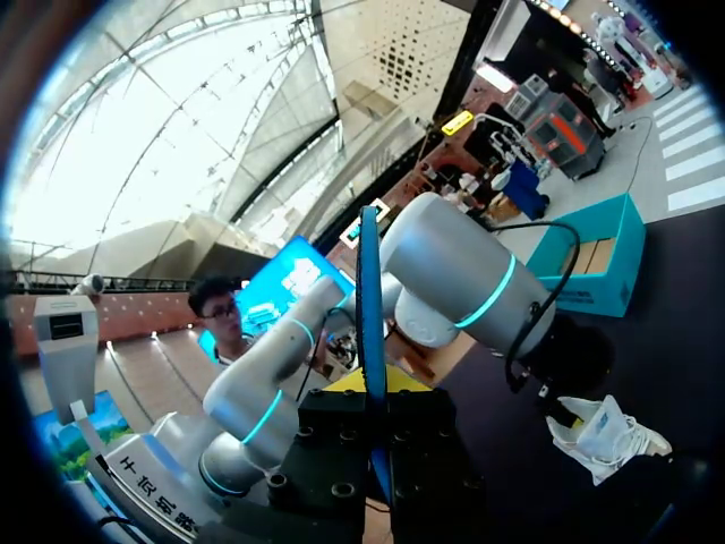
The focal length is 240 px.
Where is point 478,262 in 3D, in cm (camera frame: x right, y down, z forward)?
(9.0, -1.5, 20.1)

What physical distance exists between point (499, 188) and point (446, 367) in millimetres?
2661

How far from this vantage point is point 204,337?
1230mm

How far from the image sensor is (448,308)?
220mm

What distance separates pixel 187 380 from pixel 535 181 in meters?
5.496

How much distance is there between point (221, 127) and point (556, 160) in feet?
18.169

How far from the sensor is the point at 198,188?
3551mm

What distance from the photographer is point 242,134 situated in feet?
11.695

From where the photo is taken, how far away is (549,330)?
203 mm

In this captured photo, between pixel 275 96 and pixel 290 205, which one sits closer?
pixel 275 96

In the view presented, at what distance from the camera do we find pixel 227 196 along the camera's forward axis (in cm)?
442.5

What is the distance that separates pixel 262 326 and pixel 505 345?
1.458 m

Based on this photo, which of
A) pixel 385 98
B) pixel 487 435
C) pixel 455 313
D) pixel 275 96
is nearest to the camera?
pixel 455 313

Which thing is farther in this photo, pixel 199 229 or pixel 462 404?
pixel 199 229

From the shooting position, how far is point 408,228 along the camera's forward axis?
0.211m

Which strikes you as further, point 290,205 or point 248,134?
point 290,205

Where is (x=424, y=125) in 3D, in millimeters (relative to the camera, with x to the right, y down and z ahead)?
(1323, -4421, 5770)

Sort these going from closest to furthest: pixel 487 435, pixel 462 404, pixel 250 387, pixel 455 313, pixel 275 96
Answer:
pixel 455 313 < pixel 250 387 < pixel 487 435 < pixel 462 404 < pixel 275 96

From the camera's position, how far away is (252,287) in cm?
139.2

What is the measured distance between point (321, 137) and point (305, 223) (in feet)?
7.950

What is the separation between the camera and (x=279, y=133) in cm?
434.9

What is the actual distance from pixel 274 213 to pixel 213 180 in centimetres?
230.4

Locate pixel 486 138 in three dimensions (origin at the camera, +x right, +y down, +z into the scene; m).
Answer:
(2.618, -3.386, 4.630)
